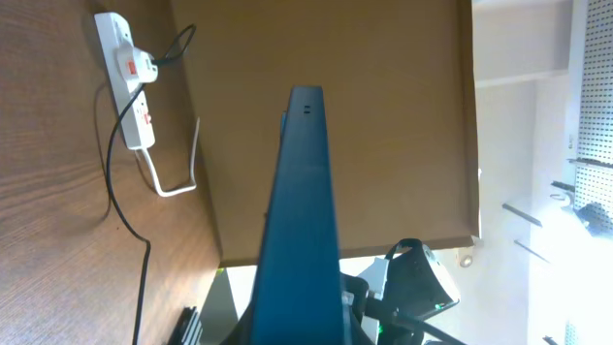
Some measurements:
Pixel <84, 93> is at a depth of 40.6 cm.
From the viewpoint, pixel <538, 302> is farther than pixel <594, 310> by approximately 61.4 cm.
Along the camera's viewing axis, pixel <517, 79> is 212.3 cm out.
